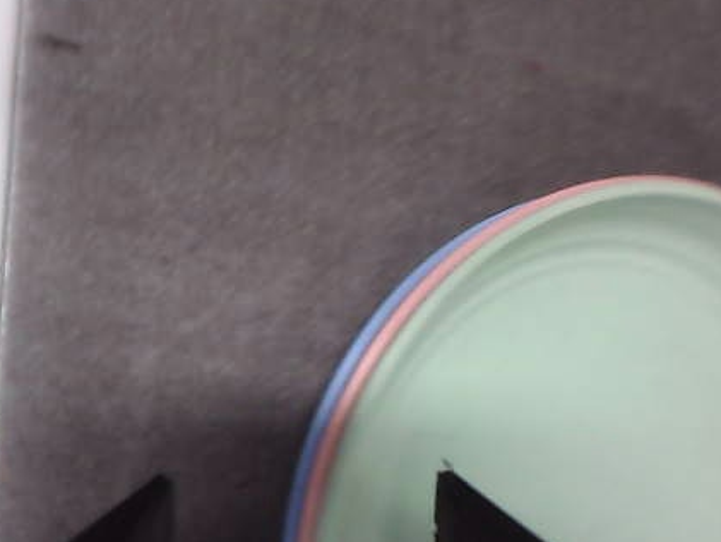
1. Roughly how far is point <629, 79> from point <535, 501> in the actual scene (cm)? No need to be exact. Tell me briefly.
About 15cm, straight-line.
2. I'd like the distance from the camera to point <629, 79>. Answer in cm. No need to be exact. Tell me briefly.
That's 28cm.
3. Between point <535, 501> and point <96, 71>, which is at greater depth? Tell me briefly.
Point <535, 501>, I'd say.
4. Which one is less deep in the scene, point <290, 295> or point <699, 517>? Tell me briefly.
Point <290, 295> is closer to the camera.
5. Quick check: how far is point <290, 295> from point <699, 517> (cm)? No need to be exact. Tell me briefly.
Somewhere around 15cm.
6. What's the distance to point <389, 539> from the camera position (cm)? No need to be exact. Tell me briefly.
Roughly 21cm.
7. please estimate depth for point <187, 206>
Answer in cm. No need to be exact. Tell me briefly.
It's about 21cm away.
8. What is the direct line distance between point <96, 71> and point <187, 206> (cm)? No need to be exact. Tell me briefly.
Around 4cm, point to point.
